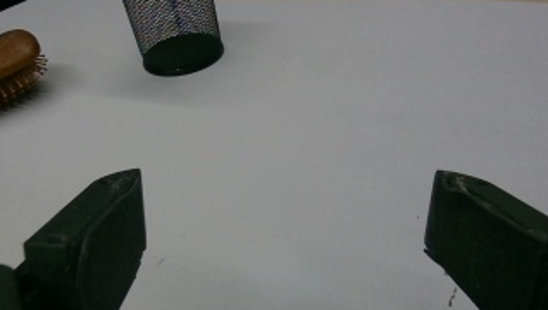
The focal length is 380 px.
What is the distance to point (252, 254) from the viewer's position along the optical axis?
0.629 ft

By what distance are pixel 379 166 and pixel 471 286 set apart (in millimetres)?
151

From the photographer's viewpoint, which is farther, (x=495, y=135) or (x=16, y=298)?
(x=495, y=135)

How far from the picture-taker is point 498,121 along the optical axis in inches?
9.99

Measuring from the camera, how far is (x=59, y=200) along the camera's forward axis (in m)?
0.233

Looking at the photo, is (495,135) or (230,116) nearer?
(495,135)

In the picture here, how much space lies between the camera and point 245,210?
0.215 metres

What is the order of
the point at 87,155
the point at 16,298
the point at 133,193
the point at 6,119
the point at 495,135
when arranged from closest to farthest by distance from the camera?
the point at 16,298, the point at 133,193, the point at 495,135, the point at 87,155, the point at 6,119

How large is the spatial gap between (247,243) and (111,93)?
21.9 centimetres

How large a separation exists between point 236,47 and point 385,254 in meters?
0.267

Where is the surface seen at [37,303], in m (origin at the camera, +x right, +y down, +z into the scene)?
(-0.040, 0.025, 0.060)

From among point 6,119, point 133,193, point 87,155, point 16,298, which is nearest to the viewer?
point 16,298

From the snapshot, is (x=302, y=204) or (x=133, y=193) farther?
(x=302, y=204)

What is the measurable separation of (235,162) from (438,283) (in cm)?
13.6

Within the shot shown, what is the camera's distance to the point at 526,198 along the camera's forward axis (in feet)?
0.667

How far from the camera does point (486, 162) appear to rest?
8.90 inches

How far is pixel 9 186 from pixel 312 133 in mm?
215

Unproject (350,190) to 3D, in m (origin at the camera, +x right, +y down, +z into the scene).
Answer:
(0.044, 0.021, 0.219)

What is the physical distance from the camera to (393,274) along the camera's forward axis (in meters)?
0.177

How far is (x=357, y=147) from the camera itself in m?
0.248

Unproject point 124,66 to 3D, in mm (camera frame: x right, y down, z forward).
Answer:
(-152, -91, 376)

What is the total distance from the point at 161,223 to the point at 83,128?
0.451 feet

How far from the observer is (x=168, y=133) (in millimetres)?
280
